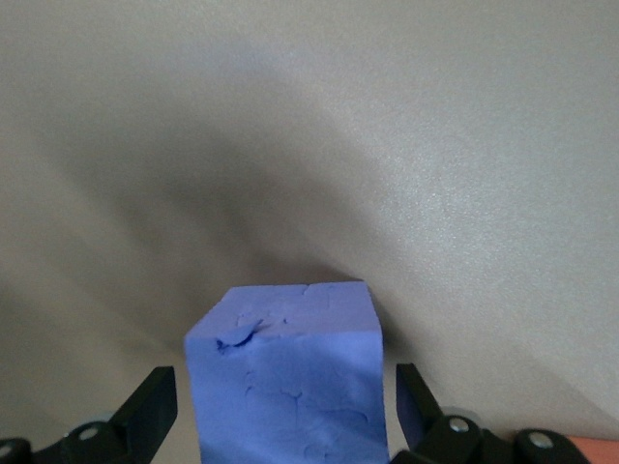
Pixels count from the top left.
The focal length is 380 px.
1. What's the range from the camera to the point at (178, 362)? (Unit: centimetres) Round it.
18 centimetres.
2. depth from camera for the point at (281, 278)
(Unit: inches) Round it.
7 inches.
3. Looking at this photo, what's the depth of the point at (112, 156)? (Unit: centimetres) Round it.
17 centimetres.
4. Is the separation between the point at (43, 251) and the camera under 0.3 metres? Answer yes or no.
Yes.
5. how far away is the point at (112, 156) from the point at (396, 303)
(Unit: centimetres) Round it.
14 centimetres.
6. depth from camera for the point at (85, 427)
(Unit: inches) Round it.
4 inches.
